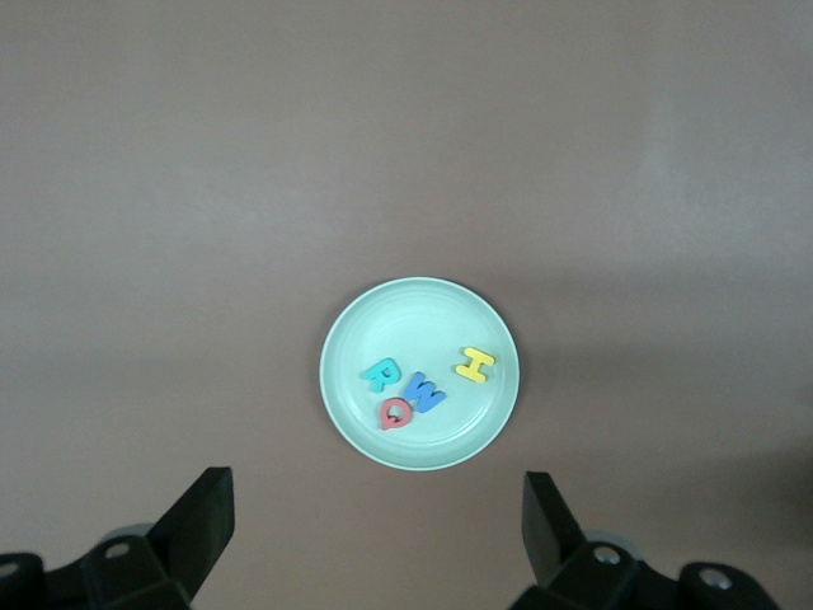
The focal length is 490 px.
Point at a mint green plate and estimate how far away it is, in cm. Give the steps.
Position in the image: (419, 323)
Edges: (320, 373), (518, 373)
Span in the image = 518 − 320 = 198 px
Physical span ≈ 20.0 cm
Distance = focal length × physical span / span in the image = 490 × 20.0 / 198 = 49.5 cm
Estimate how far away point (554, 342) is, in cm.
51.7
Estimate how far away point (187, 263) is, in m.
0.512
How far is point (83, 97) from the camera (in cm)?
49.2
